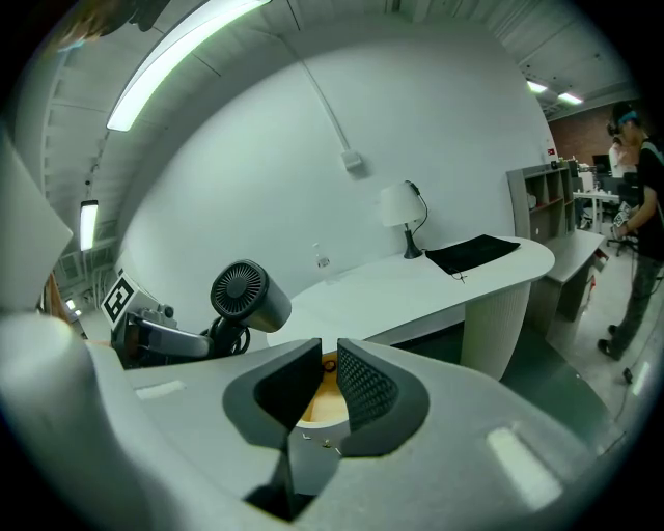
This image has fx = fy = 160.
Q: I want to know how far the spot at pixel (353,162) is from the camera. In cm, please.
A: 72.5 cm
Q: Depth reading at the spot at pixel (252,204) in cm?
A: 89.6 cm
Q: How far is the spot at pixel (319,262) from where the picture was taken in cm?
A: 78.4 cm
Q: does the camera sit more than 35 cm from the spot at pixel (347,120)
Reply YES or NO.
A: YES
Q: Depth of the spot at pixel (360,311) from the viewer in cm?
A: 50.8 cm
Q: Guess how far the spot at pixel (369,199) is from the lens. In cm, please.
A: 80.2 cm
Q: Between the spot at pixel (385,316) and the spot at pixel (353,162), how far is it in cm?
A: 74.0 cm
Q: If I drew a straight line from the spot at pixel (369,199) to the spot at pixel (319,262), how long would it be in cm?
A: 43.8 cm
